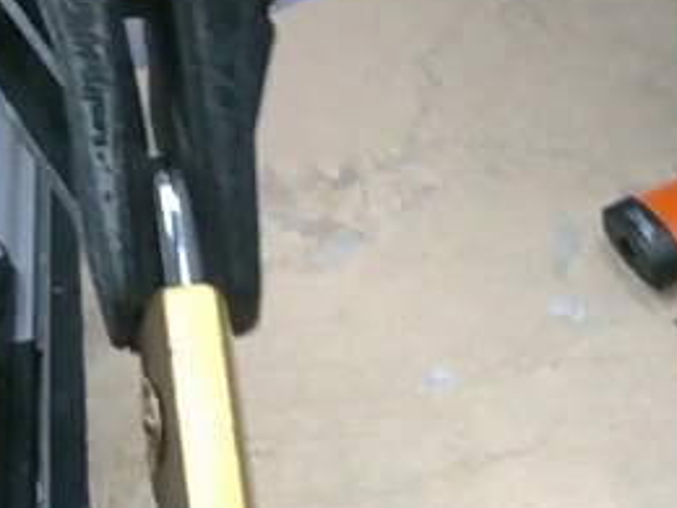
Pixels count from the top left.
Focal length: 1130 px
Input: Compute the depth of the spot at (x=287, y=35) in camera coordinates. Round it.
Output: about 0.75 meters
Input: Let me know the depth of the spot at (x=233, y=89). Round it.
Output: about 0.16 meters
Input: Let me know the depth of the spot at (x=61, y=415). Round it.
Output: about 0.59 meters
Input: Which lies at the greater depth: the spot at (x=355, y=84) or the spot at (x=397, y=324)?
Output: the spot at (x=355, y=84)
